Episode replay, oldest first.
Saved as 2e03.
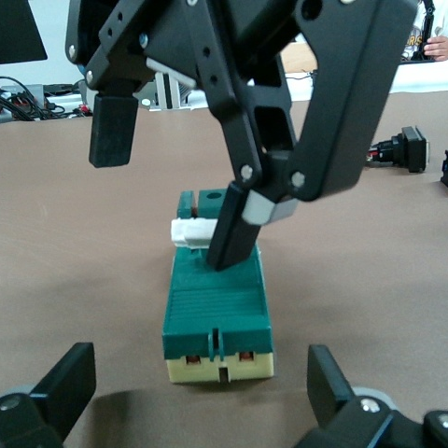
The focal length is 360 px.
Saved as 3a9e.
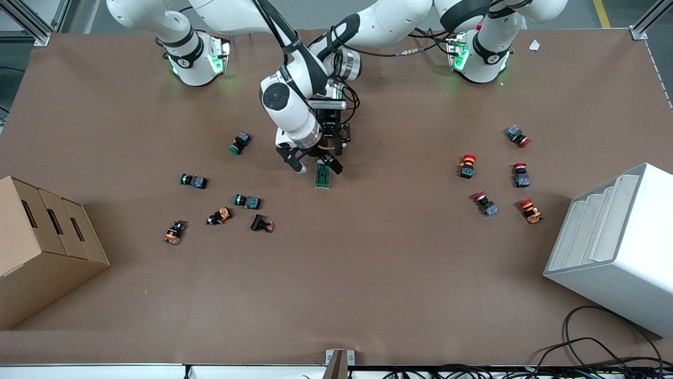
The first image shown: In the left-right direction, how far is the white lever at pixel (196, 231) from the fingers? 0.2 centimeters to the left
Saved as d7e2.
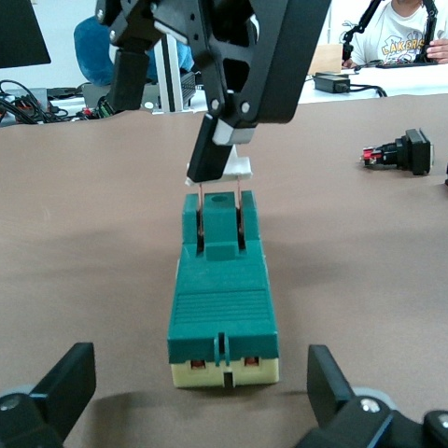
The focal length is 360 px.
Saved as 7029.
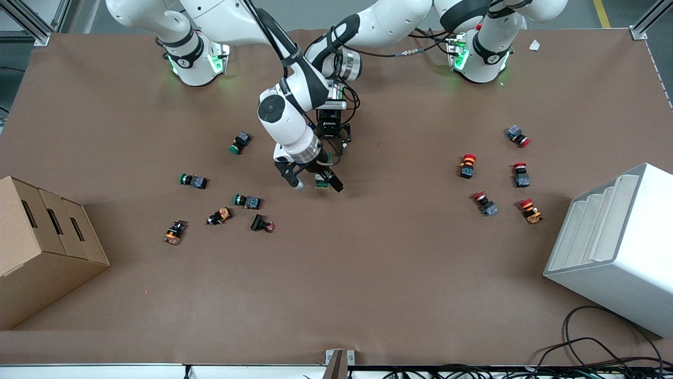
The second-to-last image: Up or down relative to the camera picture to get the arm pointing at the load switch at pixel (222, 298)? up
